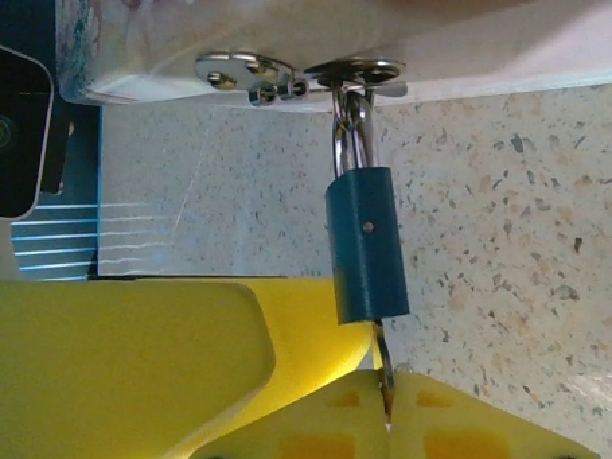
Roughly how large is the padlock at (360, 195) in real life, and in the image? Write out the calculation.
Physical size ≈ 3.9 cm
Edge pixels: (349, 90), (374, 320)
Apparent size = sqrt((374 - 349)^2 + (320 - 90)^2) = 231 px
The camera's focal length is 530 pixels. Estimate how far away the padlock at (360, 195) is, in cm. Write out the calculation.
Depth = focal length * physical size / apparent size = 530 * 3.9 / 231 = 8.9 cm
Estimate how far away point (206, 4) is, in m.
0.079
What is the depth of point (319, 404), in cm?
7.8
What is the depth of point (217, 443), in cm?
6.7
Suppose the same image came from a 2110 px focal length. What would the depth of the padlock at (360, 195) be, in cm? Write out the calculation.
Depth = focal length * physical size / apparent size = 2110 * 3.9 / 231 = 35.6 cm
